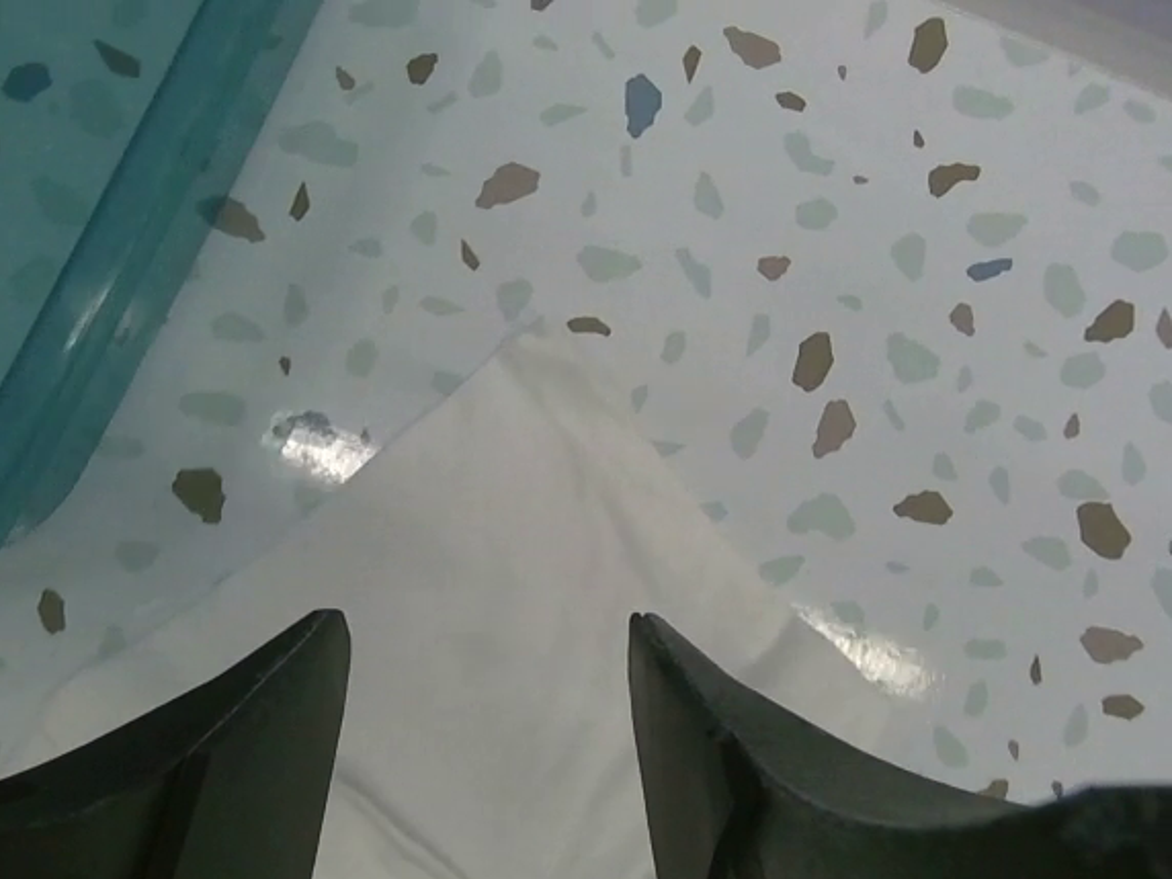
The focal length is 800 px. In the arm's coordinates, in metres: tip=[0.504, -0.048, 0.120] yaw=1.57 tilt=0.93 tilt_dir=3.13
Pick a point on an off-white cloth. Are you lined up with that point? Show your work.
Off-white cloth: pixel (490, 552)
Where the gripper would land if lowered vertically: (491, 606)
Offset right in the picture ≈ 0.000 m
Offset up in the picture ≈ 0.017 m
Picture right, in the arm's axes = (cos(yaw), sin(yaw)) = (cos(1.57), sin(1.57)) = (0.001, 1.000)
Picture up, in the arm's axes = (-sin(yaw), cos(yaw)) = (-1.000, 0.001)
Move = offset right * picture right + offset up * picture up = 0.000 * (0.001, 1.000) + 0.017 * (-1.000, 0.001) = (-0.017, 0.000) m
Target = tip + move = (0.504, -0.048) + (-0.017, 0.000) = (0.487, -0.048) m
Distance to move = sqrt((-0.017)^2 + 0.000^2) = 0.017 m
Lined up (within 0.02 m)? 0.017 < 0.02, so yes
